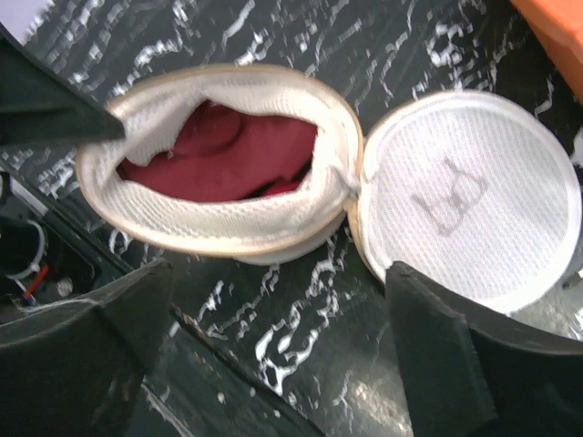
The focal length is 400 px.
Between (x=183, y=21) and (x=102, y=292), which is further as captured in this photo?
(x=183, y=21)

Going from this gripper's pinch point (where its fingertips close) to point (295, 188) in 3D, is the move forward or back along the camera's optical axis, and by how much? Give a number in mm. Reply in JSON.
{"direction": "forward", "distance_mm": 109}

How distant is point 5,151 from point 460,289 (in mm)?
304

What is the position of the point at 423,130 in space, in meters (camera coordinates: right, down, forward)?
(0.101, -0.067, 0.302)

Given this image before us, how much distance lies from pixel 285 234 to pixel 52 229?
32.8 centimetres

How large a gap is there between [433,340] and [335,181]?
16.3 centimetres

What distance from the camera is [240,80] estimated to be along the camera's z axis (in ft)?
0.873

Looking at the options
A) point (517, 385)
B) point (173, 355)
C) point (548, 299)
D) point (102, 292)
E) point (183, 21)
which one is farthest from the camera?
point (183, 21)

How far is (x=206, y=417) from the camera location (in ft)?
1.088

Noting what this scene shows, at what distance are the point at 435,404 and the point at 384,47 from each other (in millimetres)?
342

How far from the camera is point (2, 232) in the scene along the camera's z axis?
15.42 inches

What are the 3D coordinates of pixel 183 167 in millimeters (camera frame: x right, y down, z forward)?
(-77, -36, 282)

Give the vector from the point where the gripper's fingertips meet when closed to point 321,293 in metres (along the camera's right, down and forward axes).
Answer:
(0.030, 0.043, 0.175)

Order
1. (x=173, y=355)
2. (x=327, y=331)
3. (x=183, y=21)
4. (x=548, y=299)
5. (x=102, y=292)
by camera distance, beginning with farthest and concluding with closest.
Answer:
(x=183, y=21)
(x=173, y=355)
(x=327, y=331)
(x=548, y=299)
(x=102, y=292)

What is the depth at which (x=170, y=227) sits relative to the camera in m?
0.264

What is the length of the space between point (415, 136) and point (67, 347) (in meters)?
0.279

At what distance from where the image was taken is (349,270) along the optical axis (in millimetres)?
321

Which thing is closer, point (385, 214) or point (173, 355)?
point (385, 214)

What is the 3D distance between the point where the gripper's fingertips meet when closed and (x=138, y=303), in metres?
0.052

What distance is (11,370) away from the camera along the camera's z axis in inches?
2.52

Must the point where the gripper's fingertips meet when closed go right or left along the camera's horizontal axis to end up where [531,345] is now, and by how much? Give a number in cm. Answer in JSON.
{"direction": "right", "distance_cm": 4.5}

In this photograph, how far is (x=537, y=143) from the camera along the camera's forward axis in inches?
10.89

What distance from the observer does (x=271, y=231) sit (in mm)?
255

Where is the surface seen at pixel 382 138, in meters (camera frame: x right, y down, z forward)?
(0.070, -0.062, 0.306)

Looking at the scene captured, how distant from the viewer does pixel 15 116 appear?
0.230 m

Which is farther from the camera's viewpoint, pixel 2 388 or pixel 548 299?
pixel 548 299

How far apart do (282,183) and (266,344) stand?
14.7cm
